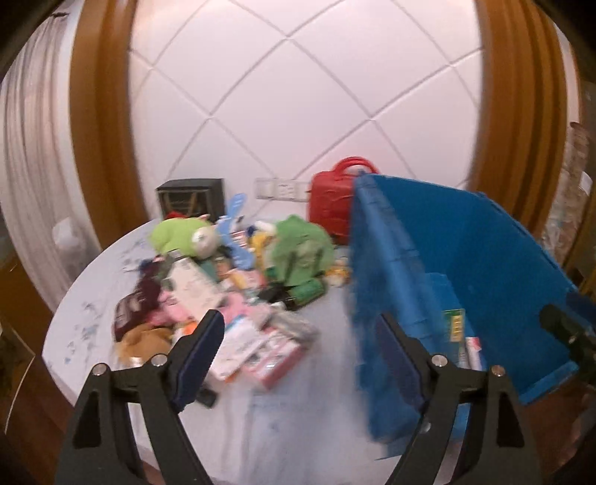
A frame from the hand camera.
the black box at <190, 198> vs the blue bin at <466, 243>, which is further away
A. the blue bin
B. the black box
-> B
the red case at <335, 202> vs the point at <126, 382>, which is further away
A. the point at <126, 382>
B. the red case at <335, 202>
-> B
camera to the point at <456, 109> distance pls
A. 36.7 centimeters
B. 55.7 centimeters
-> B
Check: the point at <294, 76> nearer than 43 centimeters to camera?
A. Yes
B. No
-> B
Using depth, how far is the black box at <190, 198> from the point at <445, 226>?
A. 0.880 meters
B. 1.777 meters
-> A
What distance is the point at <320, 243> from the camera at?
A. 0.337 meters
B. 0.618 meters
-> B
